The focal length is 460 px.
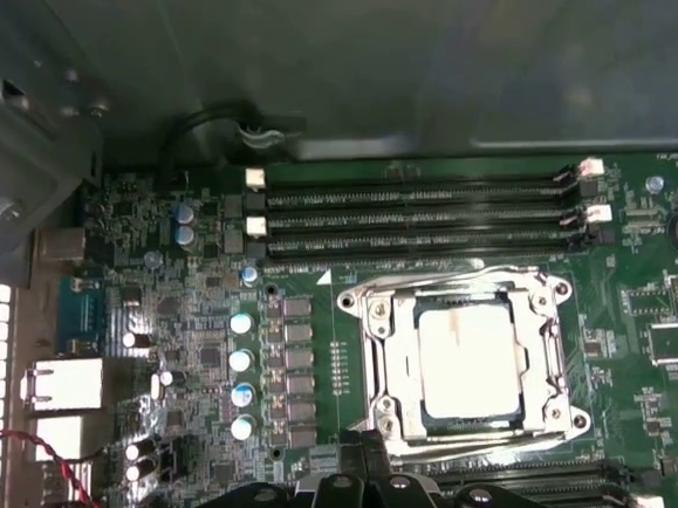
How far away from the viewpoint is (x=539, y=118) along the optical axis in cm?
18.8

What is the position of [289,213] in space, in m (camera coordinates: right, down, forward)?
(-0.021, -0.017, 0.201)

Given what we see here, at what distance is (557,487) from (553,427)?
0.024 meters

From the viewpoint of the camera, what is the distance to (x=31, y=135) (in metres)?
0.125

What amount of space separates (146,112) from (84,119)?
0.81 inches

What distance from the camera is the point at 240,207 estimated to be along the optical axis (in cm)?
19.8

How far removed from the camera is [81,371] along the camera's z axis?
0.518ft

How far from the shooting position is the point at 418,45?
140mm

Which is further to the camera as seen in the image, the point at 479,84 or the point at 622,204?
the point at 622,204

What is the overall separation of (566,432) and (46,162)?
0.697 feet

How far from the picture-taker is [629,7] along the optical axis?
0.127m

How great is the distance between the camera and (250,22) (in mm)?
128

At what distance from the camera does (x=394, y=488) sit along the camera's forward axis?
0.344ft

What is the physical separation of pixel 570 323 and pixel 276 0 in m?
0.171

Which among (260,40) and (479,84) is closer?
(260,40)

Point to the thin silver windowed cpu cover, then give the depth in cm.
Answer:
[539, 321], 19.5 cm

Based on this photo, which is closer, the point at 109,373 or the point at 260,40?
the point at 260,40

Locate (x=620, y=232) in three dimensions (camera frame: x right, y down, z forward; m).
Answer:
(0.128, -0.010, 0.211)
